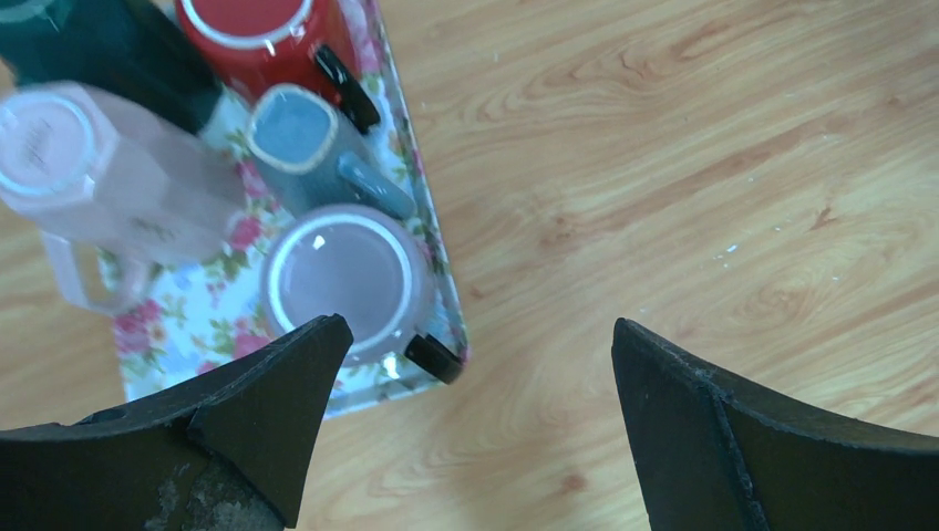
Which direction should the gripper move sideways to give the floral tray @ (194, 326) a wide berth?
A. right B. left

A

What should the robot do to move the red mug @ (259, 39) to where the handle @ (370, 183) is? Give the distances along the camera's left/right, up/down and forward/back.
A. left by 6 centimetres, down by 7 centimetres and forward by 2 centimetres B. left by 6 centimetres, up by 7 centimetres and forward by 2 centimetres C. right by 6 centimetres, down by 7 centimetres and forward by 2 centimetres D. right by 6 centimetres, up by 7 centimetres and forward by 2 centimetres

C

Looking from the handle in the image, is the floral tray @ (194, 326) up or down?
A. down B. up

A

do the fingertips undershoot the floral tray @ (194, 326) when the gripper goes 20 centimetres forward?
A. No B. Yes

A

